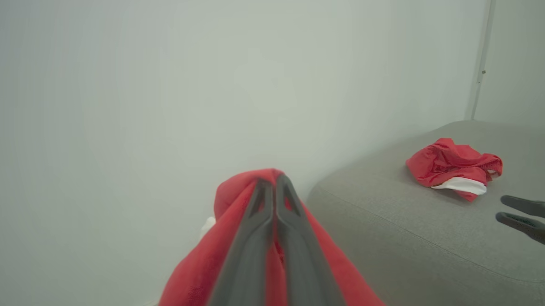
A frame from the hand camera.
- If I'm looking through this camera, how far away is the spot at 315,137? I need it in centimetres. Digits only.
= 83
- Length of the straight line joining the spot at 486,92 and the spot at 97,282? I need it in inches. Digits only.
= 81
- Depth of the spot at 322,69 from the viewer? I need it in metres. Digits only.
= 0.76
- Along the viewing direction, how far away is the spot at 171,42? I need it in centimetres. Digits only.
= 52
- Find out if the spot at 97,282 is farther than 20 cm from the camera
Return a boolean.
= True
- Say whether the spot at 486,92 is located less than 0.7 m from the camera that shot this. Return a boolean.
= False
